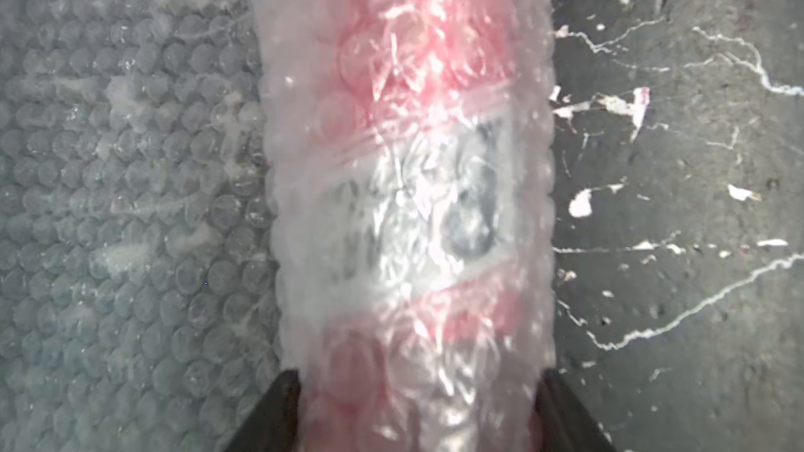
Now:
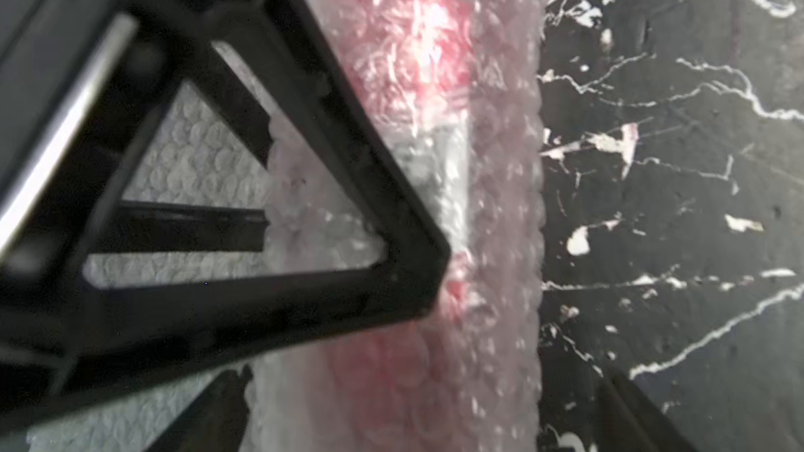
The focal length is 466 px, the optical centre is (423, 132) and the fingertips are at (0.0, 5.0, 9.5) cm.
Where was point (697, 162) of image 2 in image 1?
[705, 130]
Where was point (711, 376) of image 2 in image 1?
[702, 342]
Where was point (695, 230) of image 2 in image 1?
[698, 197]
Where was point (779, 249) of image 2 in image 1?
[775, 219]
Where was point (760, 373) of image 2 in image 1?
[748, 339]
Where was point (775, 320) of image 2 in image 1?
[767, 288]
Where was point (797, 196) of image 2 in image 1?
[795, 170]
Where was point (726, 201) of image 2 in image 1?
[730, 170]
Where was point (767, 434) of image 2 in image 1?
[751, 397]
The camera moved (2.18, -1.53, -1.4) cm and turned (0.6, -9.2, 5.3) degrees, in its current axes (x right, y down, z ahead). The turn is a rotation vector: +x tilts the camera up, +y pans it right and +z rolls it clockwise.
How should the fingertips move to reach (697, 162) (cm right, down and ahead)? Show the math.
Same point in image 1: (705, 130)
Lens distortion: small
With the camera's turn undone = (705, 130) rotated by (-0.6, 9.2, -5.3) degrees = (818, 102)
Shift in x = 818 - 697 = 121 px
Pixels from centre = 818 - 423 = 395 px
Depth = (focal length × move right - pixels from centre × move ahead) / shift = (466 × 2.18 - 395 × (-1.4)) / 121 = (1015.88 - (-553)) / 121 = 1568.88 / 121 = 13.0 cm
Right of the camera = (x - centre x) × depth / focal length = (697 - 423) × 13.0 / 466 = 7.6 cm
Down from the camera = (y - centre y) × depth / focal length = (162 - 132) × 13.0 / 466 = 0.8 cm
From the fingertips = (right, down, depth) - fingertips = (7.6, 0.8, 13.0) - (0.0, 5.0, 9.5) = (7.6, -4.2, 3.5) cm
Between the fingers? no
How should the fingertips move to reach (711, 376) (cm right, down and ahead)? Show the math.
Same point in image 1: (702, 342)
Lens distortion: small
With the camera's turn undone = (702, 342) rotated by (-0.6, 9.2, -5.3) degrees = (839, 341)
Shift in x = 839 - 711 = 128 px
Pixels from centre = 839 - 423 = 416 px
Depth = (focal length × move right - pixels from centre × move ahead) / shift = (466 × 2.18 - 416 × (-1.4)) / 128 = (1015.88 - (-582.4)) / 128 = 1598.28 / 128 = 12.5 cm
Right of the camera ≈ 7.8 cm
Down from the camera ≈ 6.2 cm
From the fingertips = (right, down, depth) - fingertips = (7.8, 6.2, 12.5) - (0.0, 5.0, 9.5) = (7.8, 1.2, 3.0) cm
Between the fingers? no
